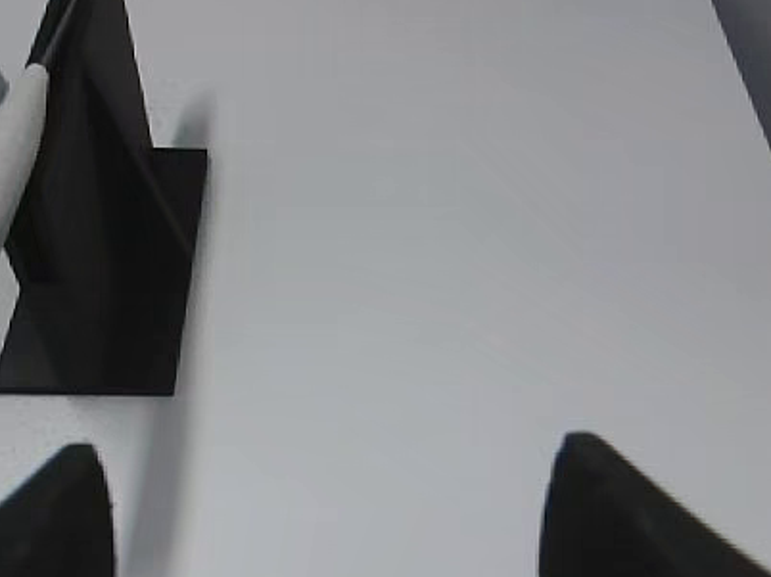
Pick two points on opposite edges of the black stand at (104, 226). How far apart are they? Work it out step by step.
Actual size ~ 16.8 cm
Edges: (82, 393), (130, 32)
Apparent size = sqrt((130 - 82)**2 + (393 - 32)**2) = 364 px
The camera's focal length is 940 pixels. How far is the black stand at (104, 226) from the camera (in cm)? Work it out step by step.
Depth = focal length * actual size / apparent size = 940 * 16.8 / 364 = 43.4 cm
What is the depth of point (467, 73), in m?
0.548
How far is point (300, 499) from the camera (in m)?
0.379
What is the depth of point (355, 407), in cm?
40.5
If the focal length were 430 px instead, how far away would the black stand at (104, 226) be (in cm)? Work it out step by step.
Depth = focal length * actual size / apparent size = 430 * 16.8 / 364 = 19.8 cm
